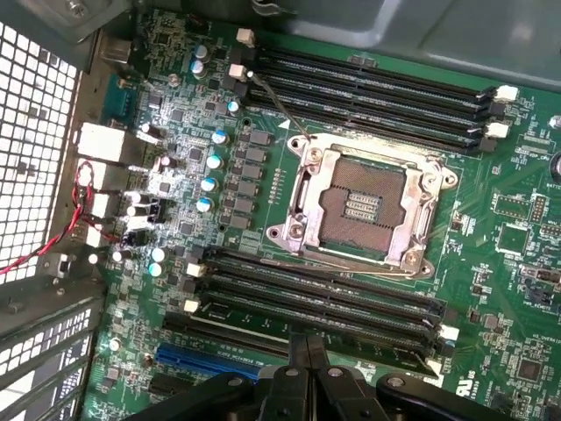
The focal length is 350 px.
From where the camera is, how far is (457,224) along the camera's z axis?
205 millimetres

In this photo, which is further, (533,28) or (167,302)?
(167,302)

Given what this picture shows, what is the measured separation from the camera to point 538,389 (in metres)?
0.205

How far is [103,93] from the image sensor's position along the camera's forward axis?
20.1 cm

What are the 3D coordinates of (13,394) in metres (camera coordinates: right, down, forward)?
(-0.124, 0.084, 0.159)

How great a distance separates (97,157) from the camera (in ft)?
0.620

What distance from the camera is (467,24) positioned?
0.535 feet

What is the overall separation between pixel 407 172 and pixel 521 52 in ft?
0.265

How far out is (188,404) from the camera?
8.6 centimetres

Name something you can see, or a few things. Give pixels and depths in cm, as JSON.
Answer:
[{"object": "socket", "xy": [361, 206], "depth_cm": 20.9}]

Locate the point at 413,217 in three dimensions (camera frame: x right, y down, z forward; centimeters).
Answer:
(7.9, 0.2, 20.3)

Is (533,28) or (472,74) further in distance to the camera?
(472,74)

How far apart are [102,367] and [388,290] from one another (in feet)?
0.617

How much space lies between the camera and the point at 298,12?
0.192 metres

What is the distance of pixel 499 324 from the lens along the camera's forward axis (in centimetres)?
20.6

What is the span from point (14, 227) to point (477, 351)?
261 millimetres

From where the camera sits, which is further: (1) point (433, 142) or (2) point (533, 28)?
(1) point (433, 142)

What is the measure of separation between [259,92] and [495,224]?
0.163 m
